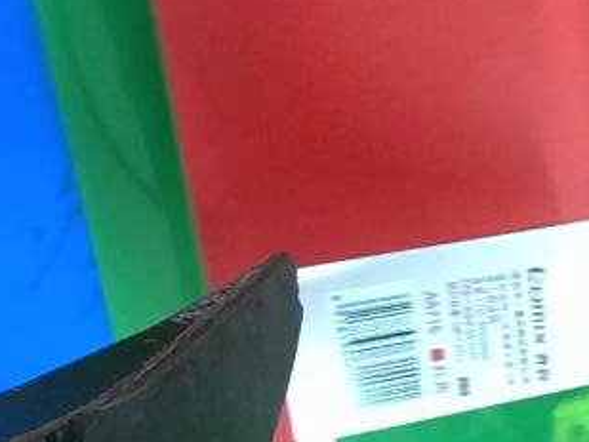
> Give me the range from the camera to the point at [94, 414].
88 mm.
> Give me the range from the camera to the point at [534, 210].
179 mm.
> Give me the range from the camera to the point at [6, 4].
190 mm.
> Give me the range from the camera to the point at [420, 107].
175 mm.
